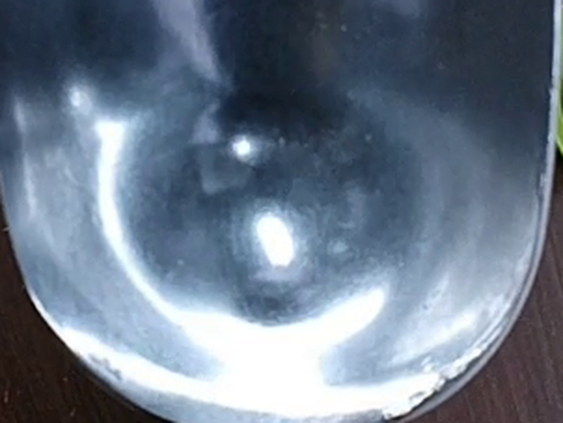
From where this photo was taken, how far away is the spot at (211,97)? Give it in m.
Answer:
0.119 m
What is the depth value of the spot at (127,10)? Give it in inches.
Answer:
4.5 in
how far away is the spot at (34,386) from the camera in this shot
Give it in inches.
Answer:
8.1 in
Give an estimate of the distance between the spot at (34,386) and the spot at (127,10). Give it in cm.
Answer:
14.8 cm
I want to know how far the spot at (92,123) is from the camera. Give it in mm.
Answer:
117 mm
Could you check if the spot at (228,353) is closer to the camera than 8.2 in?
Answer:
yes
